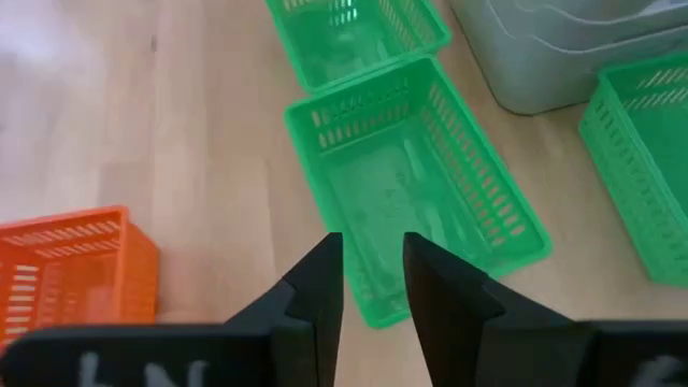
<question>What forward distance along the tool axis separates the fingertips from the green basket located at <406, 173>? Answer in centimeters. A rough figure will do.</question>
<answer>The forward offset of the green basket located at <406, 173> from the gripper's fingertips along the gripper's pointing direction is 17 cm.</answer>
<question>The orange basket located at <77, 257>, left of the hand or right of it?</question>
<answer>Relative to the gripper, the orange basket located at <77, 257> is on the left.</answer>
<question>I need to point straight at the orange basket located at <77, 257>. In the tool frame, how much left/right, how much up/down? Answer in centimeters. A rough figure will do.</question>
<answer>To center the orange basket located at <77, 257> on the tool axis, the gripper moves 21 cm to the left and 8 cm down.</answer>
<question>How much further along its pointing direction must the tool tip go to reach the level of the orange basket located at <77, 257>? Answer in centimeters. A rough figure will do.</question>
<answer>In the pointing direction, the distance still to close between the jaws and the orange basket located at <77, 257> is 13 cm.</answer>
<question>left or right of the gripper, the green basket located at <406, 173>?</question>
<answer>The green basket located at <406, 173> lies to the gripper's right.</answer>
